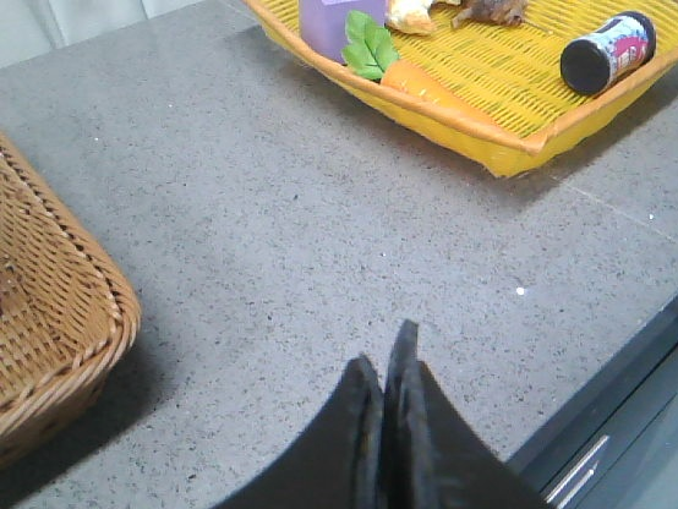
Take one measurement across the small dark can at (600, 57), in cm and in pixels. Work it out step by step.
Real size: about 8.4 cm
Endpoints: (566, 81), (650, 22)
Apparent size = sqrt((650 - 566)^2 + (81 - 22)^2) = 103 px
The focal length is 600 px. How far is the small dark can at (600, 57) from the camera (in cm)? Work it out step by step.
Distance from the camera = focal length * real size / apparent size = 600 * 8.4 / 103 = 48.9 cm
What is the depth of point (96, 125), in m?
0.53
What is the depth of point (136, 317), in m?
0.28
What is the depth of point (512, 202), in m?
0.43
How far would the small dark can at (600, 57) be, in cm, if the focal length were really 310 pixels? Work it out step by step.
Distance from the camera = focal length * real size / apparent size = 310 * 8.4 / 103 = 25.3 cm
